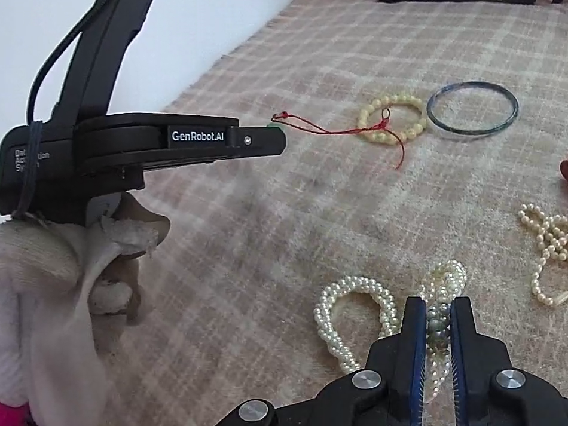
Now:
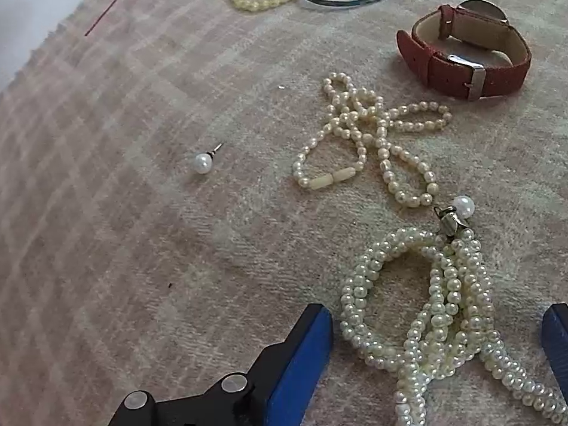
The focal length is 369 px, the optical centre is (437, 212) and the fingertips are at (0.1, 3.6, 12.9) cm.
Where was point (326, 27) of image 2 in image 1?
[485, 159]
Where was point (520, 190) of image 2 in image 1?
out of view
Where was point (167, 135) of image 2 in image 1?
[379, 282]
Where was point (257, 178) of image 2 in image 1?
[504, 308]
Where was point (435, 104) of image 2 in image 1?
out of view
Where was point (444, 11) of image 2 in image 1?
out of view
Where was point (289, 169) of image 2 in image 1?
[528, 294]
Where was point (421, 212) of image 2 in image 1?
out of view
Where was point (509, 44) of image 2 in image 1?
out of view
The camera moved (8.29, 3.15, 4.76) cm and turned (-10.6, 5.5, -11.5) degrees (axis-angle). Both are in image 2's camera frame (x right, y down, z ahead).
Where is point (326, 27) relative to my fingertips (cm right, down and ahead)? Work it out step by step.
Match in image 1: (485, 159)
Lens distortion: too large to triangulate
Estimated depth ≈ 18.6 cm
Right of the camera ≈ -6.3 cm
Down from the camera ≈ -10.6 cm
From the fingertips = (right, down, depth) - fingertips = (-6.3, -10.6, 18.6) - (0.1, 3.6, 12.9) = (-6.4, -14.2, 5.7) cm
Is that point where the fingertips would close? no
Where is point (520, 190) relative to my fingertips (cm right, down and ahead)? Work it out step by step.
Match in image 1: out of view, so can't triangulate
Estimated depth ≈ 14.0 cm
Right of the camera = (x - centre x) * depth / focal length = (520 - 437) * 14.0 / 369 = 3.1 cm
Down from the camera = (y - centre y) * depth / focal length = (190 - 212) * 14.0 / 369 = -0.8 cm
From the fingertips = (right, down, depth) - fingertips = (3.1, -0.8, 14.0) - (0.1, 3.6, 12.9) = (3.0, -4.4, 1.1) cm
Is that point where the fingertips would close? no
